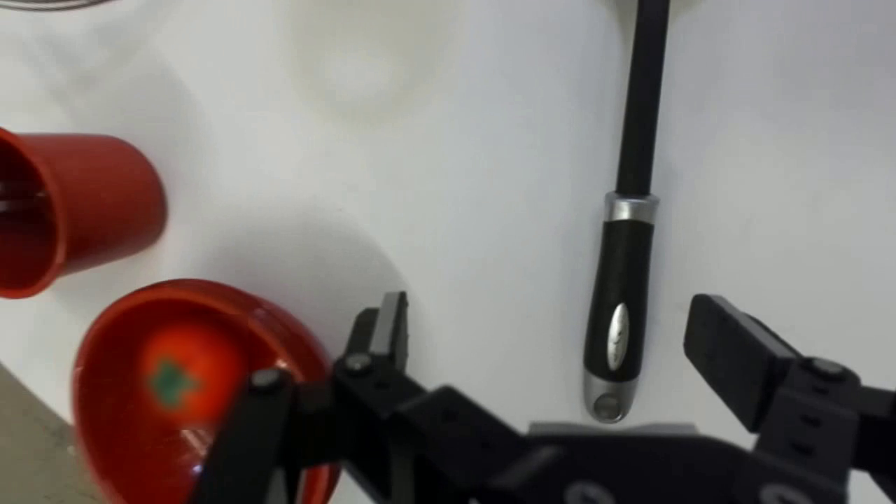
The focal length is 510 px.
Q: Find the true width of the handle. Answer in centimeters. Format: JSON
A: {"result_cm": 2.7}
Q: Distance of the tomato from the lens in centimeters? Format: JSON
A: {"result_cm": 28.6}
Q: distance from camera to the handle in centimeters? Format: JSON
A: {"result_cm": 25.8}
